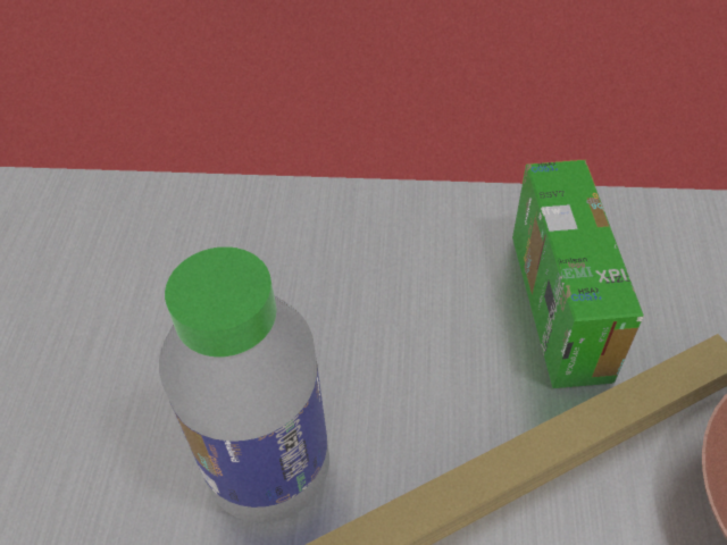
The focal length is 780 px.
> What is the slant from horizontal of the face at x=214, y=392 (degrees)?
63
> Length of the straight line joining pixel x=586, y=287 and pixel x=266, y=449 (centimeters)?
13.4
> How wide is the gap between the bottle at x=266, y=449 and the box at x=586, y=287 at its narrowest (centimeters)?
9.6
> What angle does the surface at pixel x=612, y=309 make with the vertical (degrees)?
89
